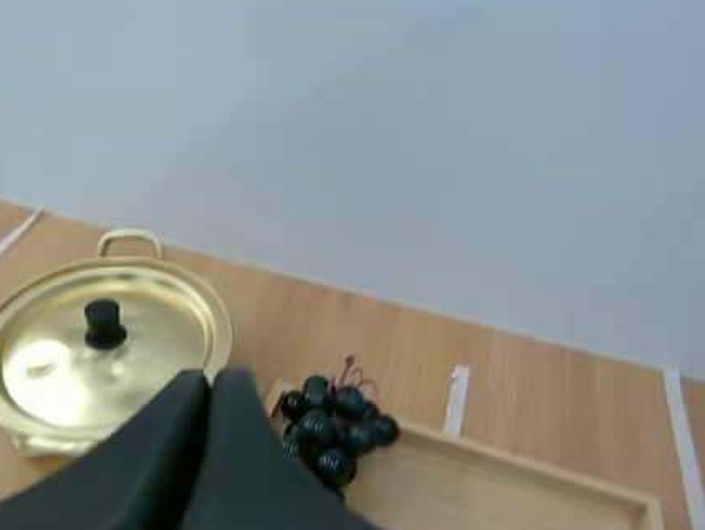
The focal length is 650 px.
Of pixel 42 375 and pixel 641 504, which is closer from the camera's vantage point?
pixel 42 375

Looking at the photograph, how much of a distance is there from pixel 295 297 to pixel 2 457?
283mm

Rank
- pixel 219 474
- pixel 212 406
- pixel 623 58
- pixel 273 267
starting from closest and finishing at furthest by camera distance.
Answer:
pixel 219 474 → pixel 212 406 → pixel 623 58 → pixel 273 267

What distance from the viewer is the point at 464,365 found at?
0.602 m

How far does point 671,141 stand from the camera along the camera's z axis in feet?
1.479

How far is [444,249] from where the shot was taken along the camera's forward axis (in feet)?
1.779

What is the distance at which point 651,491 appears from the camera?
0.511 metres

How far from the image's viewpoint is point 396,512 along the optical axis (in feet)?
1.493

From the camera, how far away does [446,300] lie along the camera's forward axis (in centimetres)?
57.0

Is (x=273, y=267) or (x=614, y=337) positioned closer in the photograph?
(x=614, y=337)

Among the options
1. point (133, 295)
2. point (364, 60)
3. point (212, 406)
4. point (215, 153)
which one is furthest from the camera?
point (215, 153)

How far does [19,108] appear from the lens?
0.572m

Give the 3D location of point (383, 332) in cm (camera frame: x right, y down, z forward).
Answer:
(2.8, 6.3, 62.7)

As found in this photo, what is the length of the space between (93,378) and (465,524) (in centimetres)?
27.2

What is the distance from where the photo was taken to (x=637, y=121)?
0.448m

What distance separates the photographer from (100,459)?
0.256 feet

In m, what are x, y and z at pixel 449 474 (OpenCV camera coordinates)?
(0.070, 0.154, 0.494)

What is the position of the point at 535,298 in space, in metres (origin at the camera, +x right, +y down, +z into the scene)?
(0.148, 0.027, 0.546)

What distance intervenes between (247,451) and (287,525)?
0.075 feet

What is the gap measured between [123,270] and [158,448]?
45.7cm

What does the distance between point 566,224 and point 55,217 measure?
0.486m

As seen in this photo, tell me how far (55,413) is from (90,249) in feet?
0.924

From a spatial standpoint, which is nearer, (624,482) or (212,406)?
(212,406)
